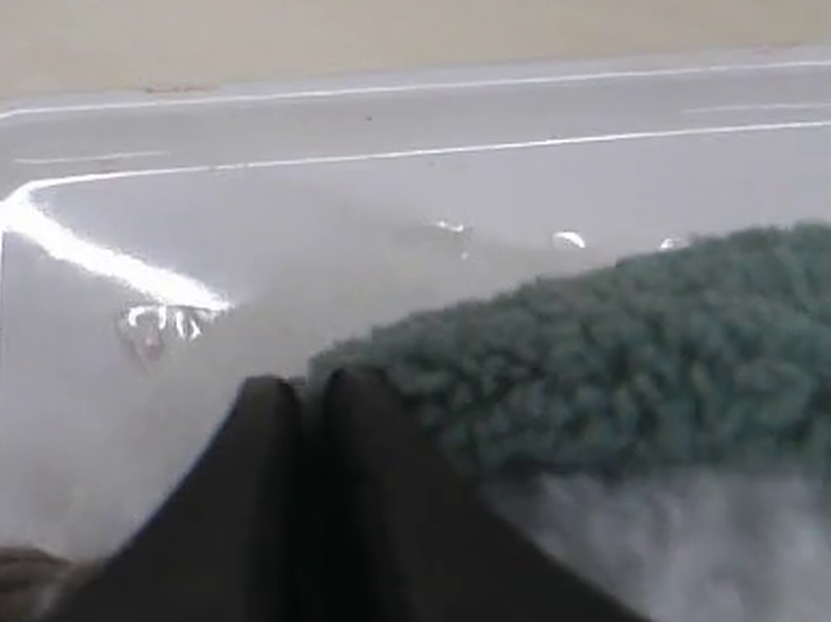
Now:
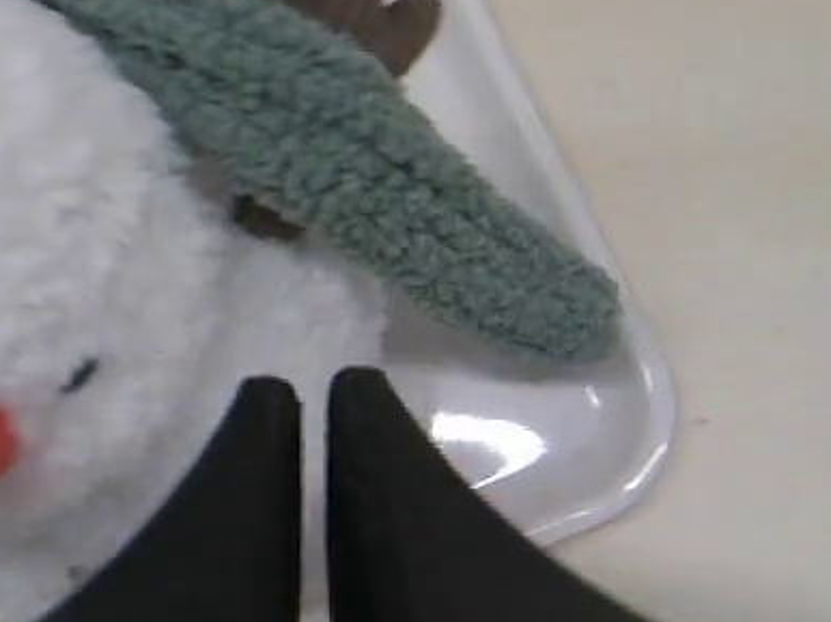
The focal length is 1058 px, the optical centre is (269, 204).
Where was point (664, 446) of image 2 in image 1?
out of view
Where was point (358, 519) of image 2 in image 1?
on the gripper
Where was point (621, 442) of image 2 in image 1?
out of view
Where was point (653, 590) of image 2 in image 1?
out of view
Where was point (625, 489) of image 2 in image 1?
out of view
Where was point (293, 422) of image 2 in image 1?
on the gripper
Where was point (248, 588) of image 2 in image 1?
on the gripper
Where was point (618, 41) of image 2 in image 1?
out of view
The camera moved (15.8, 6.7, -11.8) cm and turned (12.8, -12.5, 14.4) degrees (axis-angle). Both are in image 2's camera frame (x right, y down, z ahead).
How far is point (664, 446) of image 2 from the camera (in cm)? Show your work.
Match in image 1: out of view, so can't triangulate
Depth ≈ 28.0 cm
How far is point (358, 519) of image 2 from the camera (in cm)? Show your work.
Match in image 1: it moves with the camera, so can't triangulate
Depth ≈ 8.7 cm
